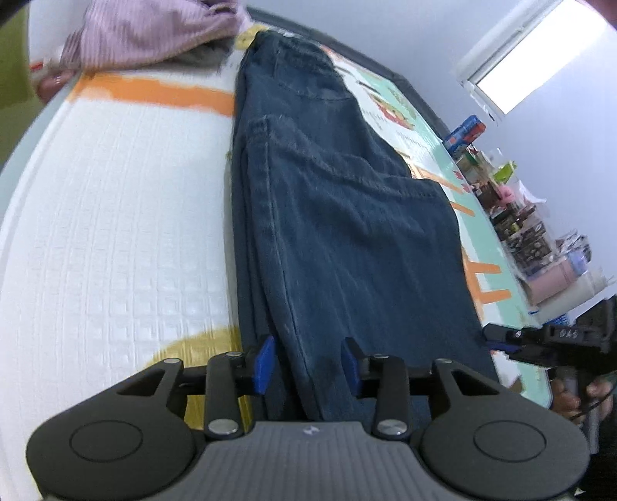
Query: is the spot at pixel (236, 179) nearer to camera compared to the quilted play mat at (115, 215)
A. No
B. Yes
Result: A
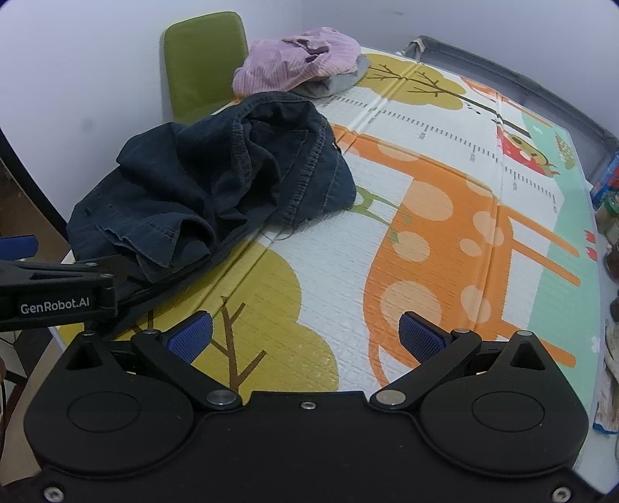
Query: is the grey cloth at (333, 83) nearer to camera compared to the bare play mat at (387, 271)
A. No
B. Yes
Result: A
